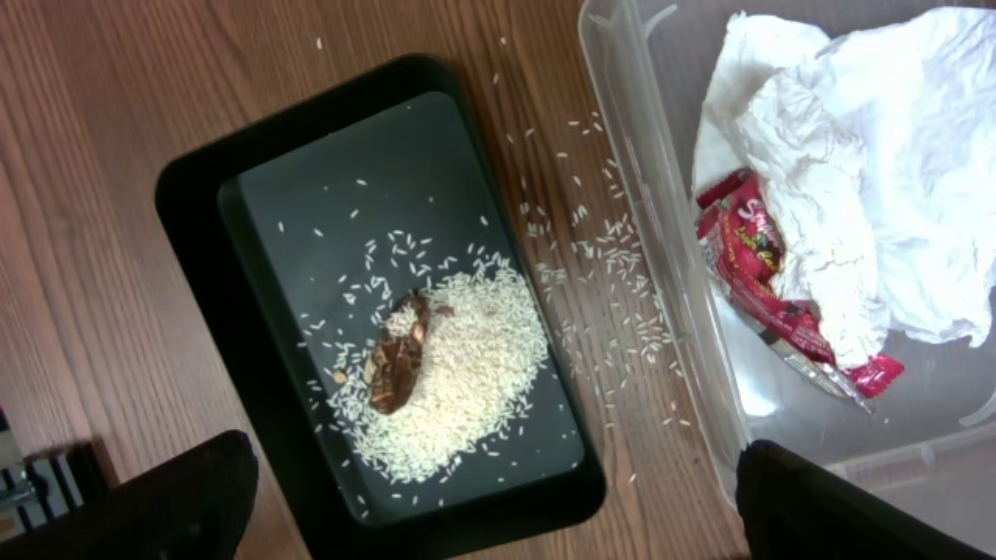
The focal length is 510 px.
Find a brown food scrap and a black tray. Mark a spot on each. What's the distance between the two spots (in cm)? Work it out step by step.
Brown food scrap: pixel (399, 350), depth ≈ 29.7 cm
Black tray: pixel (385, 131), depth ≈ 29.6 cm
Gap in the image plane ≈ 12.9 cm
Depth gap = 29.7 - 29.6 = 0.1 cm
Total distance = sqrt(gap in the image plane^2 + depth gap^2) = sqrt(12.9^2 + 0.1^2) = 12.9 cm
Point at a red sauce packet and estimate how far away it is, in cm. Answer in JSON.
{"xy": [738, 235], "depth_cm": 26.3}
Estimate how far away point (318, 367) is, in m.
0.326
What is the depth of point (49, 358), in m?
0.346
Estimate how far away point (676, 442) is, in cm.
31.2
